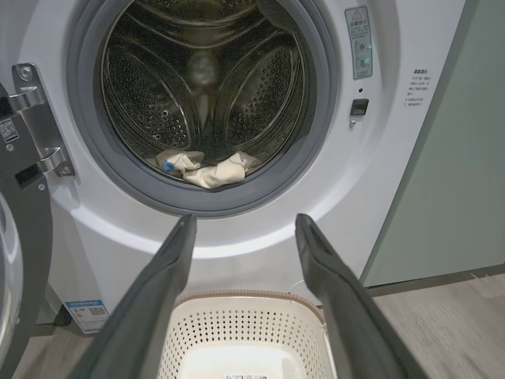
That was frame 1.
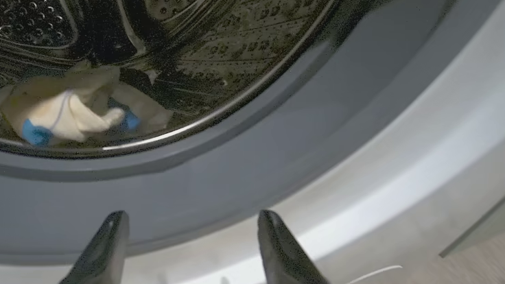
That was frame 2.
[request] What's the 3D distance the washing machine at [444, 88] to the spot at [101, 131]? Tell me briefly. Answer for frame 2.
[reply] Roughly 0.210 meters in a straight line.
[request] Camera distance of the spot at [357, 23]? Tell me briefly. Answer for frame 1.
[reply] Roughly 0.288 meters.
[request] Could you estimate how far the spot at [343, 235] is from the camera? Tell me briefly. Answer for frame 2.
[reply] Close to 0.265 meters.
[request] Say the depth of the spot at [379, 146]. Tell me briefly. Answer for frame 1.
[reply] Roughly 0.370 meters from the viewpoint.
